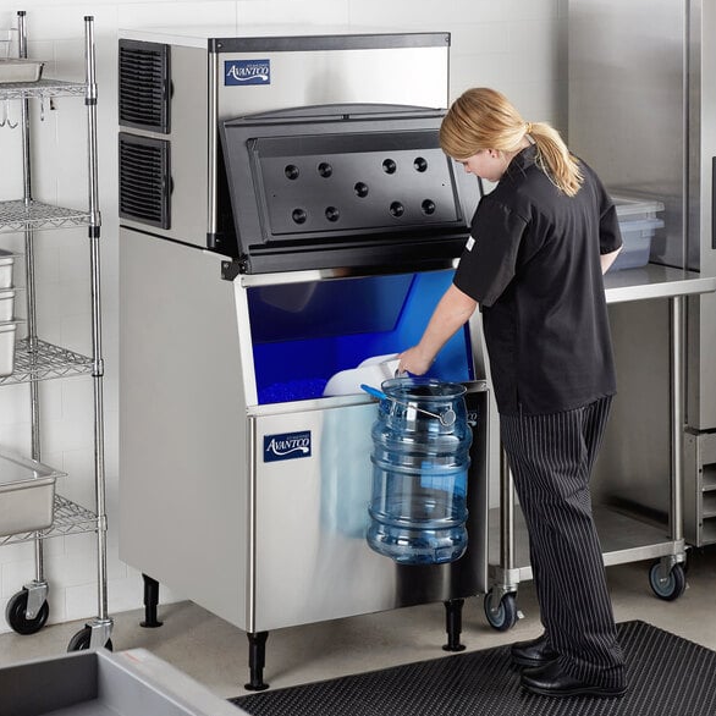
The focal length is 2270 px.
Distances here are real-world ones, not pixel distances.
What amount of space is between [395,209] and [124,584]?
1.77 metres

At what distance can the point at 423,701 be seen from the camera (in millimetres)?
6044

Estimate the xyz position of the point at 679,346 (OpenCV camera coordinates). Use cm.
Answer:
(101, -4, 709)

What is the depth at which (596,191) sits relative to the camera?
5.90 metres

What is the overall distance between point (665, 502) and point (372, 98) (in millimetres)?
2029

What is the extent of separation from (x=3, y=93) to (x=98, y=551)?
1.40m

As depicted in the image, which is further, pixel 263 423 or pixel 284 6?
pixel 284 6

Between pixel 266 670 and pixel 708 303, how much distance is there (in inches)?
74.0

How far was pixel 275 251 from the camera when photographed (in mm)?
5817

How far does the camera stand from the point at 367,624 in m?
7.00

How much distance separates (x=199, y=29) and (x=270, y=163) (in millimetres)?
1019

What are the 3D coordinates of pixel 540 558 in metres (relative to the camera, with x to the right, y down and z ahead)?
(0.49, 0.54, 6.08)

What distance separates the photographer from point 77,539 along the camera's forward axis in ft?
23.2

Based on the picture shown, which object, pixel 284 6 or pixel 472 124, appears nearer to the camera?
pixel 472 124

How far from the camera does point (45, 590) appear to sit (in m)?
6.94

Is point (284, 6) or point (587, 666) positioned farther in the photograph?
point (284, 6)

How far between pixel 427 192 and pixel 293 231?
53 centimetres

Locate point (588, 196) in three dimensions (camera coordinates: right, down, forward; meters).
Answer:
(0.59, -0.41, 5.78)

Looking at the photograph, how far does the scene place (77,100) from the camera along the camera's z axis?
6.77 meters

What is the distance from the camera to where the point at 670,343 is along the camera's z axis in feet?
23.3

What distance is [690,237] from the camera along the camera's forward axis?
7.15 meters
